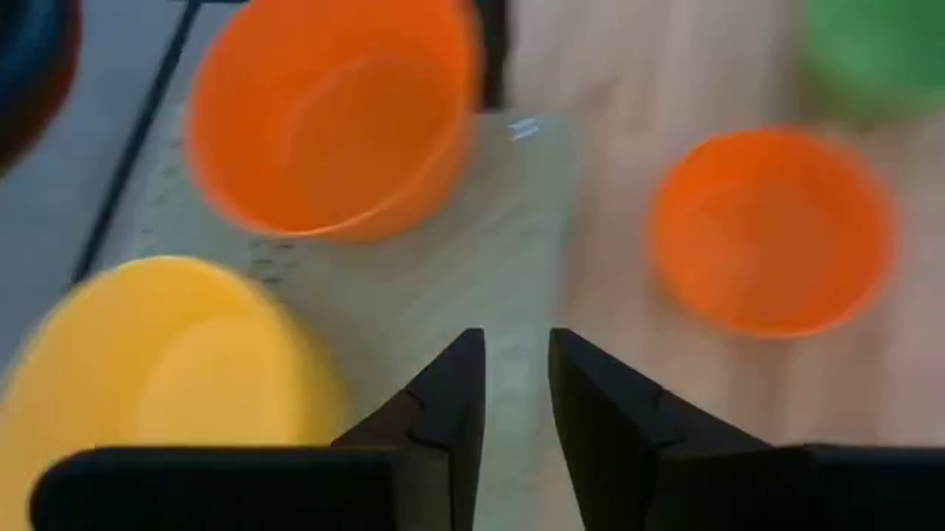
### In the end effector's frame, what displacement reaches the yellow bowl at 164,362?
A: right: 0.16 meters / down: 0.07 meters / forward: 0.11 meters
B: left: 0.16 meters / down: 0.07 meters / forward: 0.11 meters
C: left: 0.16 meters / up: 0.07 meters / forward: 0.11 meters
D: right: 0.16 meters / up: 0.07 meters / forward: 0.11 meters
B

